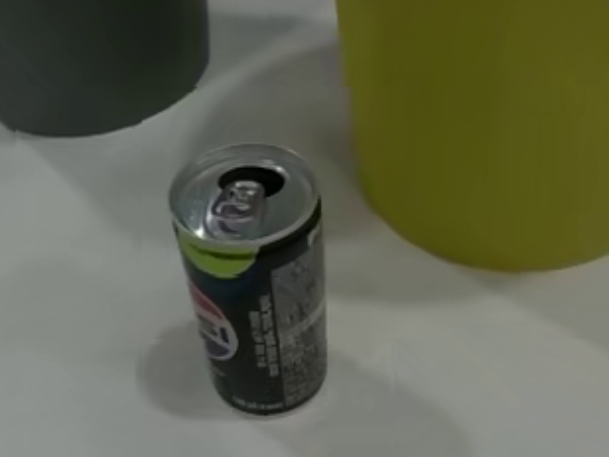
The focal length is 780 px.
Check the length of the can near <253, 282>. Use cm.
11.0
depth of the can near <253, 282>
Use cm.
26.2
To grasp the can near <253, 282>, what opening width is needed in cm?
5.0
